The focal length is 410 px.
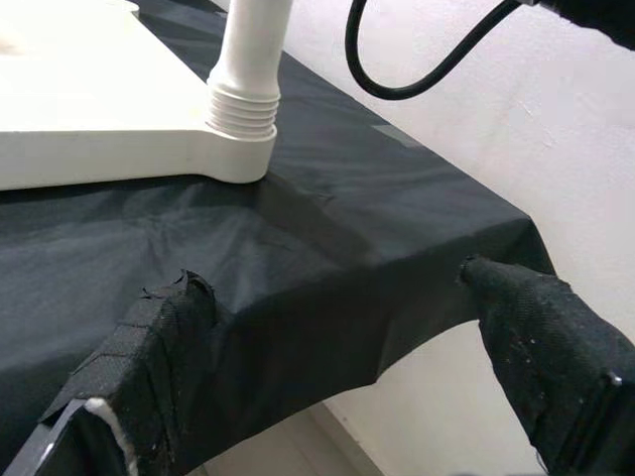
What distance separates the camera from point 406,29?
55.9 centimetres

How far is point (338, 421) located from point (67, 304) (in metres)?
0.81

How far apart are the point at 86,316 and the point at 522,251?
35.9 centimetres

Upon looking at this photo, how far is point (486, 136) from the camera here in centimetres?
50.7

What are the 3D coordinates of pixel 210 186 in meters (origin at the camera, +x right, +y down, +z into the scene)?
(-0.071, -0.034, 0.272)

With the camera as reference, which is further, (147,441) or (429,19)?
(429,19)

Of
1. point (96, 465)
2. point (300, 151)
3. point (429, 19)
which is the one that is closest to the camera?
point (96, 465)

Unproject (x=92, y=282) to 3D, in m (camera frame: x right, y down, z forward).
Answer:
(-0.097, 0.019, 0.174)

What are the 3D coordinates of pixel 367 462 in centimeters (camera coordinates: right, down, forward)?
(10.2, 46.1, 83.5)

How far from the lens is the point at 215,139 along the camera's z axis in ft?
0.88

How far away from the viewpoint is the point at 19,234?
18.5cm

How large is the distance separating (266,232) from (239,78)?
10.0 cm

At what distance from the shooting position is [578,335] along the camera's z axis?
6.8 centimetres

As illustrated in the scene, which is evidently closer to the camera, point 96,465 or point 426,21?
point 96,465

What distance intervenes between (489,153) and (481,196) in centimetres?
14.3

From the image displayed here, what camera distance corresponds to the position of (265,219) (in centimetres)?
25.7

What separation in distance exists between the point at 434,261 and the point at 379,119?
0.25 meters

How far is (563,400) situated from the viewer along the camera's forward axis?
0.224 feet

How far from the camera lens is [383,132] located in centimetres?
46.3

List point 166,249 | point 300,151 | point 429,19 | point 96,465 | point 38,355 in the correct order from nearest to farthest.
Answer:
1. point 96,465
2. point 38,355
3. point 166,249
4. point 300,151
5. point 429,19

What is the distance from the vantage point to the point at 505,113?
1.590 ft

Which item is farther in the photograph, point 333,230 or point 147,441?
point 333,230

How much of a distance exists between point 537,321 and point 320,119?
0.40 m
